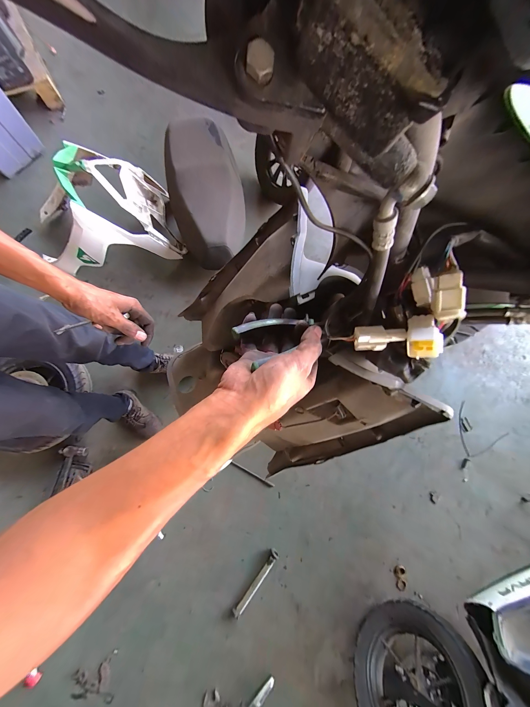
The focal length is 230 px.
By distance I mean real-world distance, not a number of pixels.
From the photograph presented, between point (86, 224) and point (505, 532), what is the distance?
7.453 feet

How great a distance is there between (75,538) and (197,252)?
3.873 feet

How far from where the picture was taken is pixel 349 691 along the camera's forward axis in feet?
2.85

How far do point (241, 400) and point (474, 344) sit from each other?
165.0cm

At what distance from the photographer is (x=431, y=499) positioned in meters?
1.09

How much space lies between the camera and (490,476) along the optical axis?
3.659 feet

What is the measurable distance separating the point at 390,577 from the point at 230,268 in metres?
1.43

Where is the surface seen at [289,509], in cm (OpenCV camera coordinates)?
(11.3, 71.9, 104.0)

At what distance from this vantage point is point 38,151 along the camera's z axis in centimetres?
120.9

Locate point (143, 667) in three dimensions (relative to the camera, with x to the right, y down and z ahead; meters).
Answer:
(-0.491, 1.271, 0.911)

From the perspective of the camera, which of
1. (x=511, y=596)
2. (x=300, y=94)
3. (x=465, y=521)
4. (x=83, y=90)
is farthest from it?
(x=83, y=90)

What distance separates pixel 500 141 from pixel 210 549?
135.5cm

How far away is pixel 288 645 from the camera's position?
92.3cm

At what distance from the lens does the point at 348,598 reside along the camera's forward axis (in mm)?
964

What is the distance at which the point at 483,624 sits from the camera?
0.72m

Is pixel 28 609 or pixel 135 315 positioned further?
pixel 135 315

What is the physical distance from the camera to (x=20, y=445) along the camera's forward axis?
919mm

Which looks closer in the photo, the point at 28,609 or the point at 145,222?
the point at 28,609

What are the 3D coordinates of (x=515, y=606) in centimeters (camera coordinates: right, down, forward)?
(78.1, 78.7, 70.1)

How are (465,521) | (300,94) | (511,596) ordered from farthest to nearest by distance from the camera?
(465,521) → (511,596) → (300,94)

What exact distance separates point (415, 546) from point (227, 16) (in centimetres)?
154.0

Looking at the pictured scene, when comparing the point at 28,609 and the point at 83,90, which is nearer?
the point at 28,609

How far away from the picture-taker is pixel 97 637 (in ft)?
2.90
